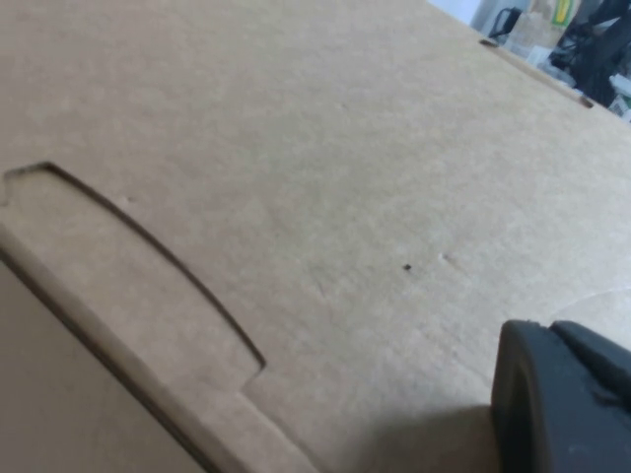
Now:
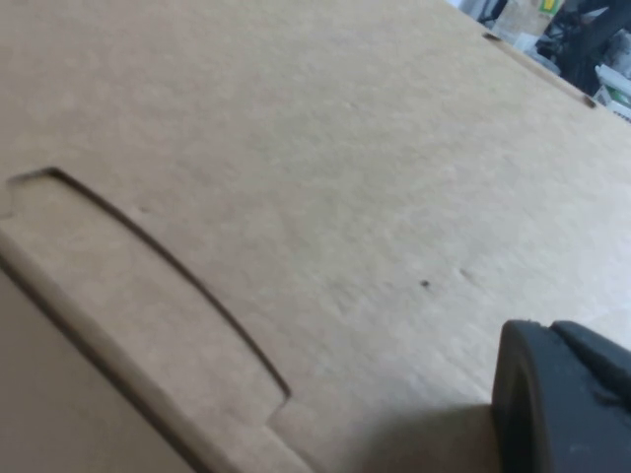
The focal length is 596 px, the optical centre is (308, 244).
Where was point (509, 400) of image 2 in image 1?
on the gripper
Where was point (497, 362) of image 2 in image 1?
on the gripper
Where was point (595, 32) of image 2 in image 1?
[607, 43]
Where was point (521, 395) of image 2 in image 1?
on the gripper
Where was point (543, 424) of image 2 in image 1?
on the gripper
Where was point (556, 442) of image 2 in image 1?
on the gripper
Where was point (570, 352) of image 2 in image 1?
on the gripper
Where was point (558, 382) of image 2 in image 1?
on the gripper
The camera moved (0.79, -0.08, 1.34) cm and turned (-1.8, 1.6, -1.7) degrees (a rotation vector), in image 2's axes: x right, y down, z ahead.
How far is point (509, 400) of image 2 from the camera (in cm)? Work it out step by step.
In image 1: it moves with the camera, so can't triangulate
Depth ≈ 10.1 cm
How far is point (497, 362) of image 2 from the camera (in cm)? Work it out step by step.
In image 1: it moves with the camera, so can't triangulate
Depth ≈ 11.3 cm
